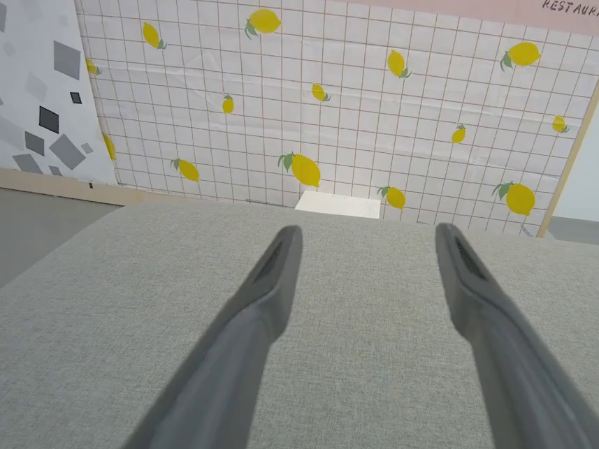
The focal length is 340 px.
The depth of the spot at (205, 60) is 84.1 cm.
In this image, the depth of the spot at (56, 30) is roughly 88.8 cm.
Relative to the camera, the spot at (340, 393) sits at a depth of 22.1 cm.
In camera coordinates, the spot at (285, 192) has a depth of 98.2 cm.
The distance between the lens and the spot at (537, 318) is 26.5 cm.
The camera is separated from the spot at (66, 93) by 97.4 cm.
